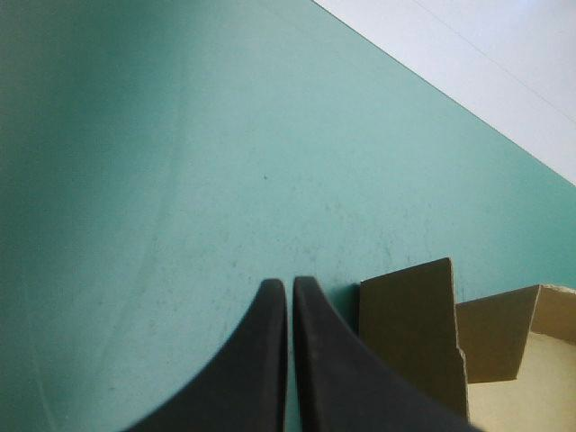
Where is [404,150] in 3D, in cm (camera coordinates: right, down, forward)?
(13.5, -4.9, 50.1)

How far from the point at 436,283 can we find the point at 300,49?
28.5 cm

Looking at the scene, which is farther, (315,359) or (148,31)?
(148,31)

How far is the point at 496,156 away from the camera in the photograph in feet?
1.96

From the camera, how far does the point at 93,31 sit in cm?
35.3

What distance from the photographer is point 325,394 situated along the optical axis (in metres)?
0.07

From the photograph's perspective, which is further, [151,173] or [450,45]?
[450,45]

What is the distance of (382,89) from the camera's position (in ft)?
1.71

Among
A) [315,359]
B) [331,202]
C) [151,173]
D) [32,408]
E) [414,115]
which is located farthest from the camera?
[414,115]

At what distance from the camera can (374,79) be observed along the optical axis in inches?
20.54

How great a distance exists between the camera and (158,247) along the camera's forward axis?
0.32 m

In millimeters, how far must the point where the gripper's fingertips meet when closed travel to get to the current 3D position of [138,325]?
201

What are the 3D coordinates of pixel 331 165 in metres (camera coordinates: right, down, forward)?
(0.046, -0.028, 0.434)

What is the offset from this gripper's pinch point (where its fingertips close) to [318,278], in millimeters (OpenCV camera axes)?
(27, 40, 255)

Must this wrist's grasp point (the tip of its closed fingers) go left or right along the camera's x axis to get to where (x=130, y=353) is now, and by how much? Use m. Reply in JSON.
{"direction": "left", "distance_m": 0.097}

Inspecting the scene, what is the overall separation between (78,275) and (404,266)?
0.29 m

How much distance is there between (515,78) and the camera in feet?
2.15

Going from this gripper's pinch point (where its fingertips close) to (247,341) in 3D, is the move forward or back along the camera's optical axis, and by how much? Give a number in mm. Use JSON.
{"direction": "back", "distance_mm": 35}

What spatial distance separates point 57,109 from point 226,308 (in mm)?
185

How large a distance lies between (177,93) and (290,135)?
0.360ft

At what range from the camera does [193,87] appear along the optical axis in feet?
1.25

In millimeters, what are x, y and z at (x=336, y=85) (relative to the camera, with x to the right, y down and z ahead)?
(56, -117, 482)

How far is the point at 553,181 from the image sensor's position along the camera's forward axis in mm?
653

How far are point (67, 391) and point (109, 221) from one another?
105mm

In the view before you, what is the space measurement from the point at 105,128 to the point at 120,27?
3.80 inches

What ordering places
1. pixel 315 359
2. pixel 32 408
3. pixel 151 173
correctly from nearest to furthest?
1. pixel 315 359
2. pixel 32 408
3. pixel 151 173
